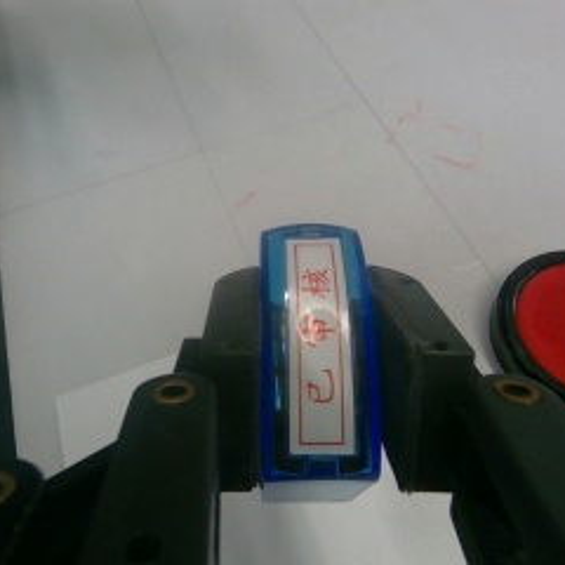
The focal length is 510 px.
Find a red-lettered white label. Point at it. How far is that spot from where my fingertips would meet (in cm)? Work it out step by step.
Where the fingertips would meet: pixel (307, 321), depth ≈ 11.2 cm
Red-lettered white label: pixel (321, 384), depth ≈ 8.6 cm
Forward = object depth - fingertip depth = 8.6 - 11.2 = -2.6 cm
Right of the fingertips ≈ 0.0 cm
Down from the fingertips ≈ 0.9 cm
Total distance = √(forward² + right² + down²) = √((-2.6)² + 0.0² + 0.9²) = 2.8 cm
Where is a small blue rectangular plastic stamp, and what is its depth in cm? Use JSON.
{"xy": [321, 434], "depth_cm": 8.5}
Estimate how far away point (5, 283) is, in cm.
22.8
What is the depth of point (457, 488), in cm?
7.6
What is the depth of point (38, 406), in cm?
19.6
